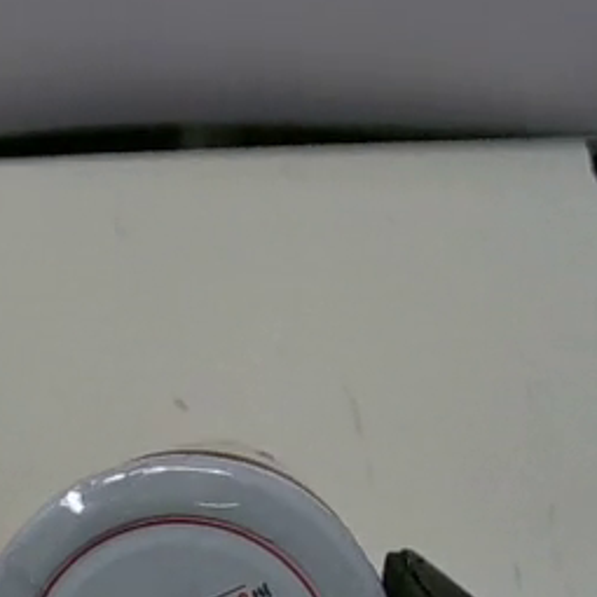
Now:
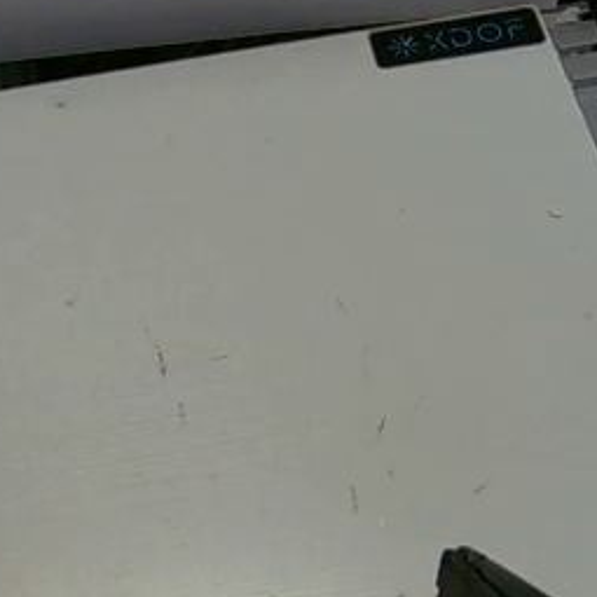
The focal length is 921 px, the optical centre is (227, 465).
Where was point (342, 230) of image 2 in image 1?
[539, 326]
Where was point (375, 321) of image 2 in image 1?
[559, 416]
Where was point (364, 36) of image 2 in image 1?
[582, 143]
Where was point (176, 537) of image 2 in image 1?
hidden
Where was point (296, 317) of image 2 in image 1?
[485, 400]
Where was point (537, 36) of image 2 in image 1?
out of view
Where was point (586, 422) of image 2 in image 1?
out of view
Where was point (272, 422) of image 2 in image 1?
[451, 493]
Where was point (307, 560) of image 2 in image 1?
out of view
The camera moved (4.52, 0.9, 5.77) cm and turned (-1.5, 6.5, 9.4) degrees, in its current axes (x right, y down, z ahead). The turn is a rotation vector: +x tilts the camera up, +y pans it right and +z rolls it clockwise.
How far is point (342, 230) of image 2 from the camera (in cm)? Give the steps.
In image 1: (539, 326)
Lens distortion: small
With the camera's turn undone = (539, 326) rotated by (1.5, -6.5, -9.4) degrees = (400, 266)
Disparity in x = 400 - 342 = 58 px
Pixels from centre = 400 - 227 = 173 px
Depth = (focal length * move right - pixels from centre * move ahead) / disparity = (921 * 4.52 - 173 * 5.77) / 58 = (4162.92 - 998.21) / 58 = 3164.71 / 58 = 54.6 cm
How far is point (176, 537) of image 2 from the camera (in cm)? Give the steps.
In image 1: hidden, so can't triangulate
Depth by eye: about 47.0 cm
